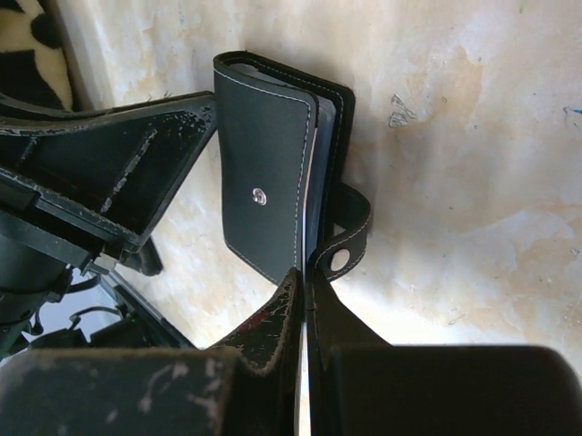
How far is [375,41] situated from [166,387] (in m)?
0.137

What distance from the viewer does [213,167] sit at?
10.28 inches

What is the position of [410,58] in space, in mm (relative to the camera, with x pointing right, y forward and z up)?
(41, 130, 54)

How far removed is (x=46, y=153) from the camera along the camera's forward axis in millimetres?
180

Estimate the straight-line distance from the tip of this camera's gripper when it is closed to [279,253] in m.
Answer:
0.038

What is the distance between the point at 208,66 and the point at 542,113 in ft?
0.579

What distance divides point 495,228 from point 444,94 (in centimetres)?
4.8

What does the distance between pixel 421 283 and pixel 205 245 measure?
0.198m

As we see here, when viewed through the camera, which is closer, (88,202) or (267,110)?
(267,110)

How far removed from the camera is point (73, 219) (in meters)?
0.182

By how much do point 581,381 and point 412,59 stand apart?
121 millimetres

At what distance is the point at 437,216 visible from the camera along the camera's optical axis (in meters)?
0.143

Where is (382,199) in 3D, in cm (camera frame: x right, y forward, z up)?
(3.8, 16.1, 0.8)

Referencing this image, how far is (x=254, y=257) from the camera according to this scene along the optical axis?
0.205m

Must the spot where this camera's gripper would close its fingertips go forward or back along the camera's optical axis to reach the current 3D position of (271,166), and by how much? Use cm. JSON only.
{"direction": "forward", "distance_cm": 2.1}

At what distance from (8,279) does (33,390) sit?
0.658 feet

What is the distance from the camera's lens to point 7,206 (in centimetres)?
17.8

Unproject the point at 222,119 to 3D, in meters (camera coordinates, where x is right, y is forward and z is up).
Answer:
(-0.032, 0.187, 0.046)

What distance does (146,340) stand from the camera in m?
0.507

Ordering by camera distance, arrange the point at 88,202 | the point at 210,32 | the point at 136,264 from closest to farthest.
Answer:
1. the point at 88,202
2. the point at 210,32
3. the point at 136,264

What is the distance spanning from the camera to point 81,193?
189 millimetres

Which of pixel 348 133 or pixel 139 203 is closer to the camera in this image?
pixel 348 133

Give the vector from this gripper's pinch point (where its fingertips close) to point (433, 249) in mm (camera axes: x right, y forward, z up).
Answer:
(49, 1, 9)

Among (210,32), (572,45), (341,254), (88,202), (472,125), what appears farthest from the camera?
(210,32)

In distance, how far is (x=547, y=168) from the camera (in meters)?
0.109

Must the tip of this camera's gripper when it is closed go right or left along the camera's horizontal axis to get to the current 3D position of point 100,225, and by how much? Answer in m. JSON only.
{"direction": "left", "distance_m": 0.093}

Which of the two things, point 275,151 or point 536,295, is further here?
point 275,151
